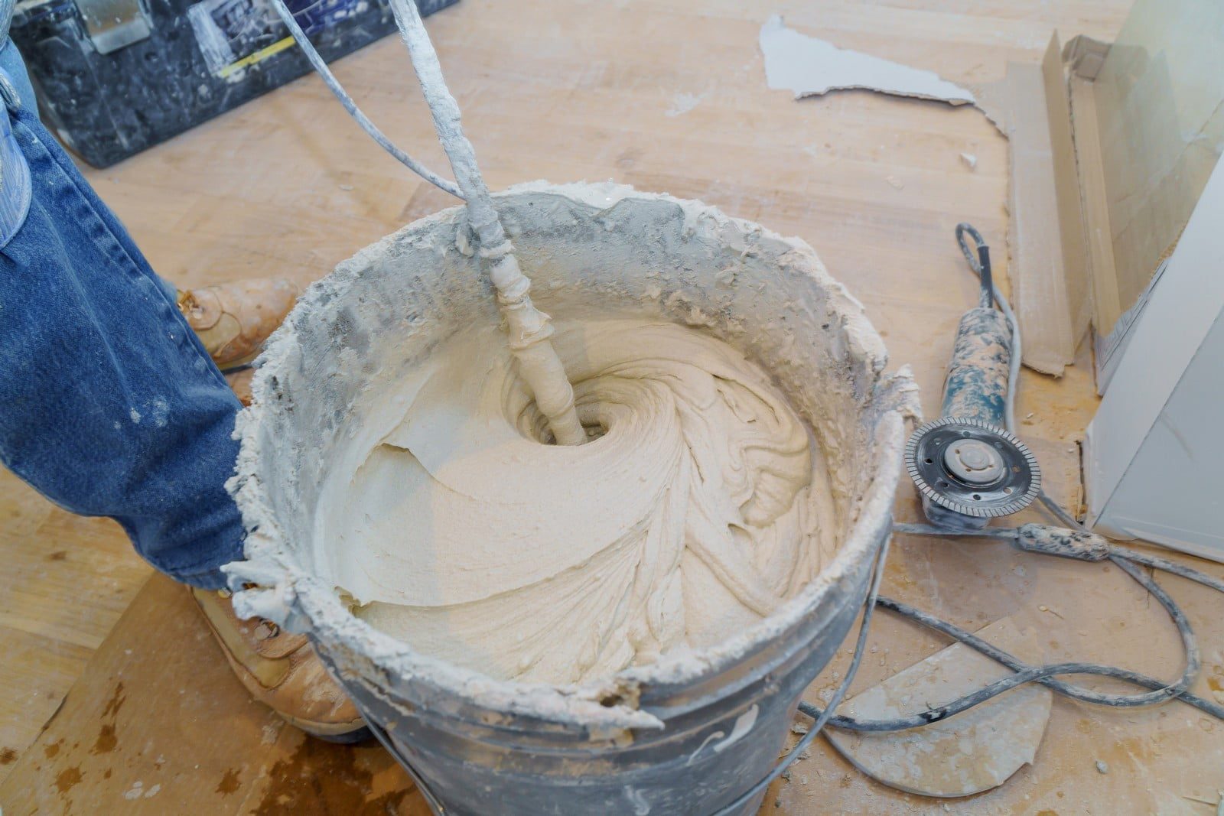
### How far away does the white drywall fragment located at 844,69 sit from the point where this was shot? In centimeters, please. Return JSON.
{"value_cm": 124.2}

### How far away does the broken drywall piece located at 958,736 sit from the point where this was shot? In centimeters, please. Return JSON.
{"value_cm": 71.0}

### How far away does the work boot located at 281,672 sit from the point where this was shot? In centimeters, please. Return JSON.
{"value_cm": 73.8}

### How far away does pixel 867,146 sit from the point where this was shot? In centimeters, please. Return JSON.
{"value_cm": 114.7}

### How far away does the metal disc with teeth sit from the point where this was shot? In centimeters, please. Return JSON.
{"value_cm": 75.6}

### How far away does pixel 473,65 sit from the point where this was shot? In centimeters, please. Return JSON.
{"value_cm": 130.9}

